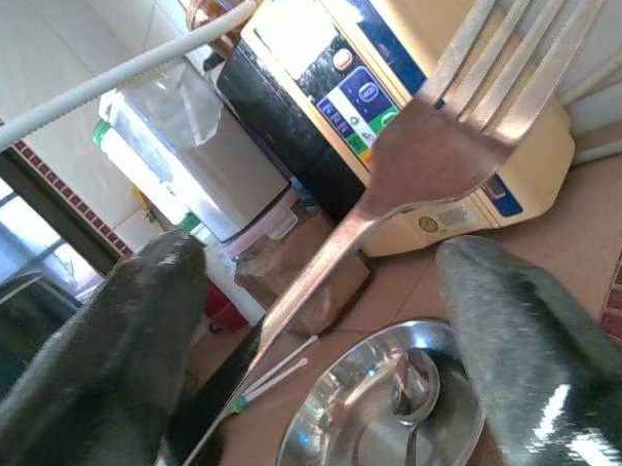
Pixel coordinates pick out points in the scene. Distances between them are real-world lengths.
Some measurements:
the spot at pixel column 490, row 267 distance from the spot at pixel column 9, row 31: 101 centimeters
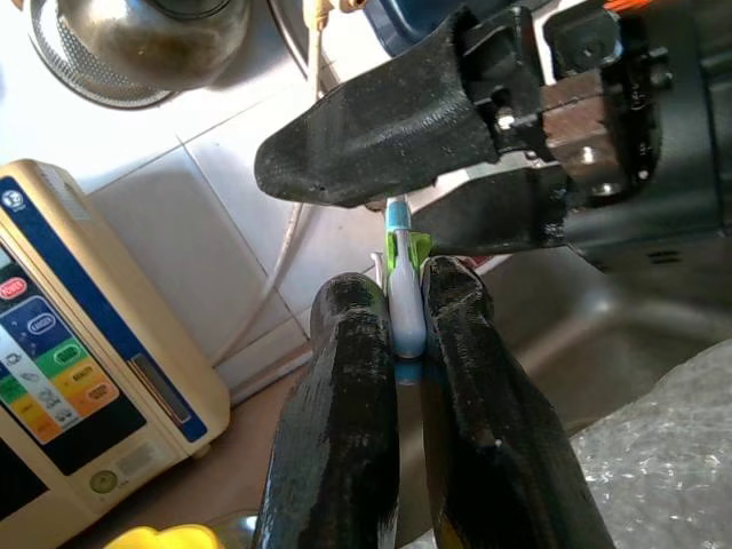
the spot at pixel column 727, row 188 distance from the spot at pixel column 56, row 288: 41 centimeters
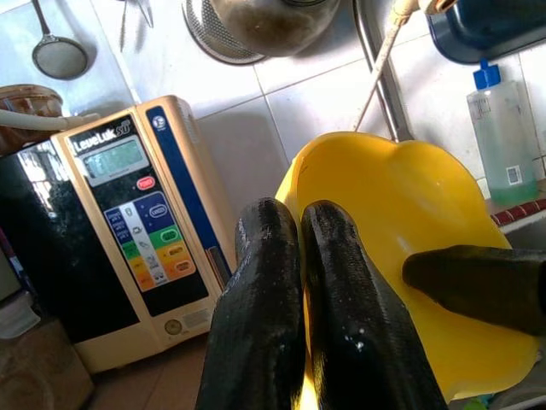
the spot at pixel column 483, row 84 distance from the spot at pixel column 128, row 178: 49 centimeters
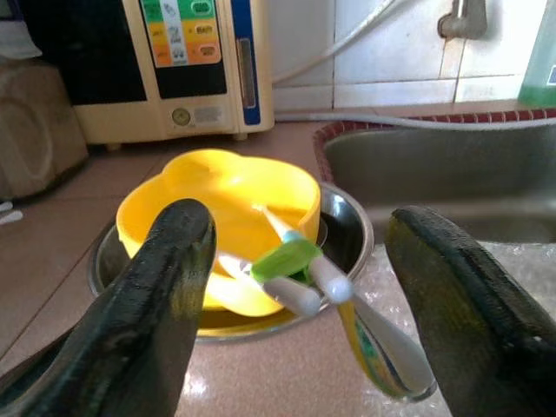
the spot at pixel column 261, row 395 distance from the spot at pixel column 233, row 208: 13 centimeters
